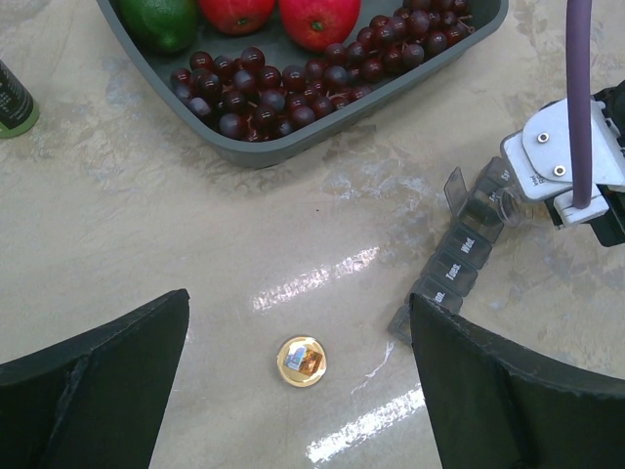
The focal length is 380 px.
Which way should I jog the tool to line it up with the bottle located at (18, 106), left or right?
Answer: left
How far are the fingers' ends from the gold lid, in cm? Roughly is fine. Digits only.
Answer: 16
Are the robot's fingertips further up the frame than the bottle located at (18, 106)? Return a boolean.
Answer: False
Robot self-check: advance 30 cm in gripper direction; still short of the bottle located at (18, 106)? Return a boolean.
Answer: False
